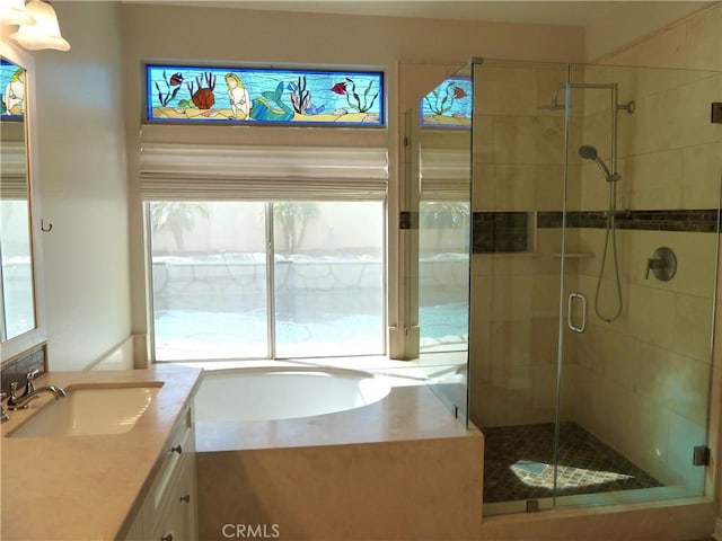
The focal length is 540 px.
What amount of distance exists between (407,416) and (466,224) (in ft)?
3.07

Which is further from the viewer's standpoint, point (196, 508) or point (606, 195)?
point (606, 195)

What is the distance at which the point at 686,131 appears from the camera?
8.67ft

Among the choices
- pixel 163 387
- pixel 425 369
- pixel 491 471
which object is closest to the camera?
pixel 163 387

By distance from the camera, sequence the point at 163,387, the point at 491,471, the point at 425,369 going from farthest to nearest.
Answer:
the point at 425,369 → the point at 491,471 → the point at 163,387

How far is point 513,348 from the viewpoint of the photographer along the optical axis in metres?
3.12

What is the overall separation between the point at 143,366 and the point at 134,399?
5.16ft

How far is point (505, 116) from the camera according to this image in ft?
9.87

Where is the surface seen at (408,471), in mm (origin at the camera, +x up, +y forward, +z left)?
(-837, 2246, -199)

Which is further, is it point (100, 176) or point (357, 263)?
point (357, 263)

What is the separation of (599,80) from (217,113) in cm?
221

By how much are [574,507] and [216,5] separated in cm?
330

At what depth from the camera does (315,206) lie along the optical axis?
11.5 ft

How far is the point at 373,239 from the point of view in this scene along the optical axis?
11.7 feet

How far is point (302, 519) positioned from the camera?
2.20 metres

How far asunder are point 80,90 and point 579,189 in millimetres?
2576

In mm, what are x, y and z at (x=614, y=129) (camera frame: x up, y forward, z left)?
(772, 2945, -1381)

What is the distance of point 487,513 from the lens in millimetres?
2381

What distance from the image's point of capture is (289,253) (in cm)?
351

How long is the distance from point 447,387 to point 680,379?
117cm

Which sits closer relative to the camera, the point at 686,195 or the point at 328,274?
the point at 686,195

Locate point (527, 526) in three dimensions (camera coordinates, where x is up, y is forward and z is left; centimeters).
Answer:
(-112, 236, -73)

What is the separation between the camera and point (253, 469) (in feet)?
7.12
